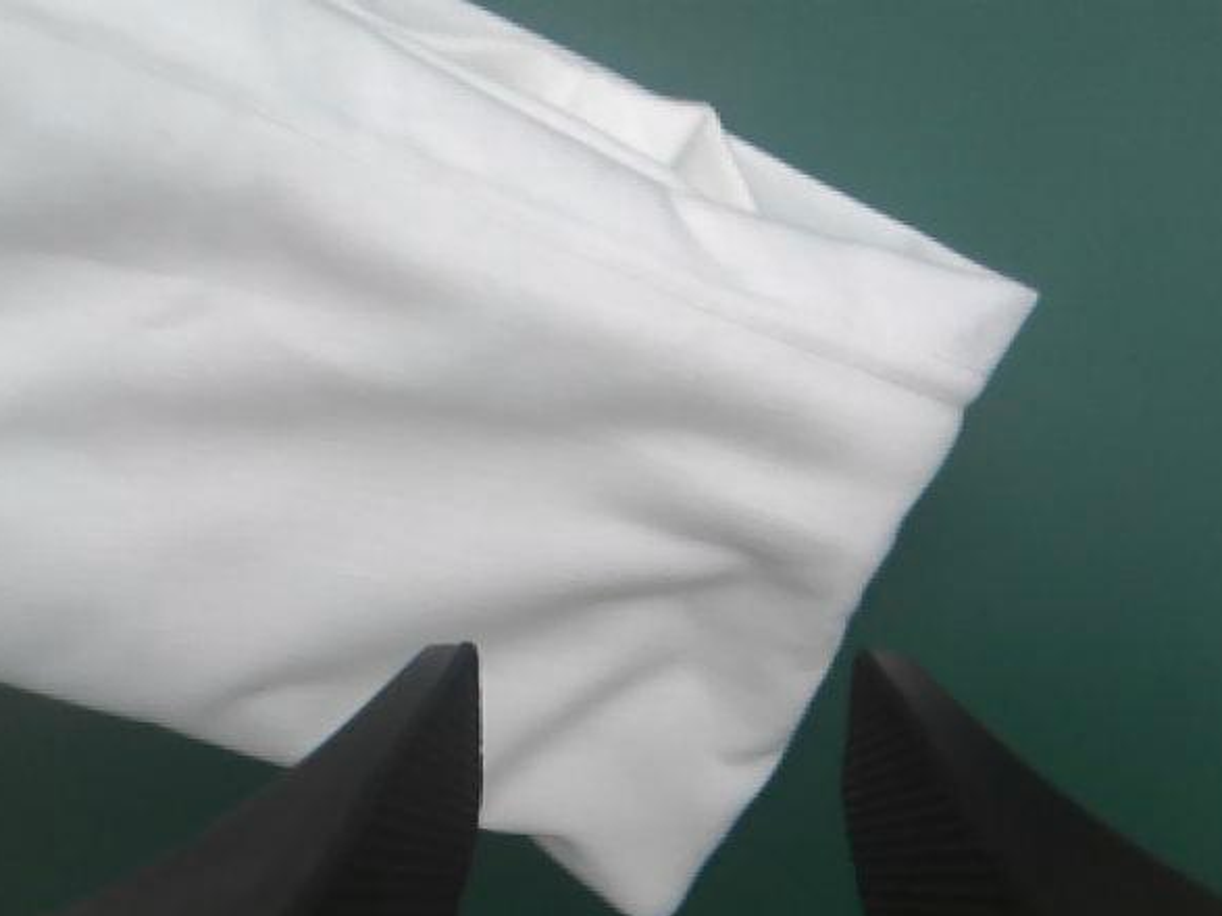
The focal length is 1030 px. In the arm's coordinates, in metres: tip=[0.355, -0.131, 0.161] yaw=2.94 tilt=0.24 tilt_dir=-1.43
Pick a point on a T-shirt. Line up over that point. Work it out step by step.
T-shirt: pixel (404, 352)
Where the gripper would land: (692, 552)
Error right in the image ≈ -0.060 m
Error up in the image ≈ 0.039 m
Image right, in the arm's axes = (cos(yaw), sin(yaw)) = (cos(2.94), sin(2.94)) = (-0.980, 0.200)
Image up, in the arm's axes = (-sin(yaw), cos(yaw)) = (-0.200, -0.980)
Move = error right × image right + error up × image up = -0.060 × (-0.980, 0.200) + 0.039 × (-0.200, -0.980) = (0.051, -0.050) m
Goal = tip + move = (0.355, -0.131) + (0.051, -0.050) = (0.406, -0.181) m
Distance to move = √(0.051² + (-0.050)²) = 0.071 m
Already lined up (within 0.02 m)? 0.071 ≥ 0.02, so no
